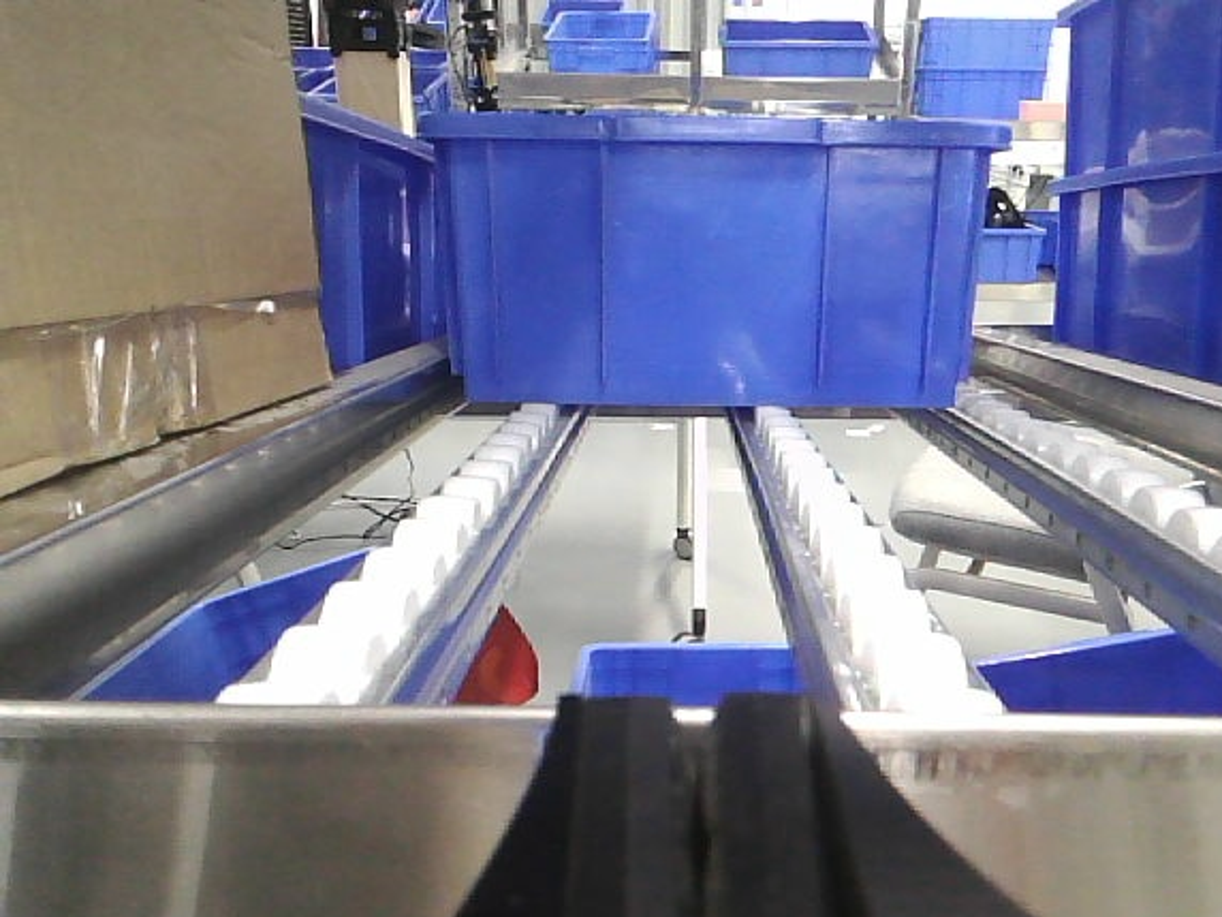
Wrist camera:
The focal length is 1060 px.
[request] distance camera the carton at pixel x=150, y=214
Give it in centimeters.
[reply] Roughly 42.7 cm.
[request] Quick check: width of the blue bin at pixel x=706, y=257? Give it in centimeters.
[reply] 18.2 cm
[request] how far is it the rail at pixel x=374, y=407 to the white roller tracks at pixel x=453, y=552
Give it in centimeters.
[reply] Around 25.1 cm, point to point.
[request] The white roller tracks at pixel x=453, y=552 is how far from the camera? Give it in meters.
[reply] Roughly 0.383 m.
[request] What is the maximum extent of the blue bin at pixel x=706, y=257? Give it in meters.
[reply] Probably 0.335 m.
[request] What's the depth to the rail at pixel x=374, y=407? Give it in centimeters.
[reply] Roughly 60.6 cm from the viewpoint.
